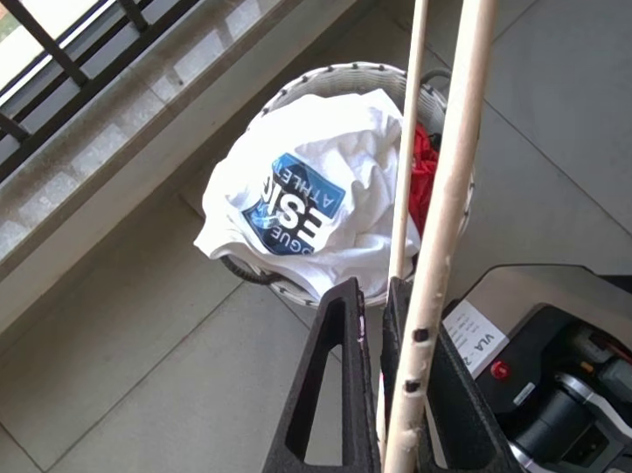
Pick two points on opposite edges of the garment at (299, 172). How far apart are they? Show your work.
Physical size ≈ 25.7 cm
Endpoints: (289, 278), (307, 95)
Size in pixels = √((307 - 289)² + (278 - 95)²) = 184 px
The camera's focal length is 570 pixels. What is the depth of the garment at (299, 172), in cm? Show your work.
Distance from the camera = focal length × physical size / size in pixels = 570 × 25.7 / 184 = 79.6 cm
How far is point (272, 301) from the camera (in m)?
1.171
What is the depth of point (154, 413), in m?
1.161
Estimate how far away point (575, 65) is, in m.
1.175
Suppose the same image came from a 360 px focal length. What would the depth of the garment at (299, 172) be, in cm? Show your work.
Distance from the camera = focal length × physical size / size in pixels = 360 × 25.7 / 184 = 50.3 cm
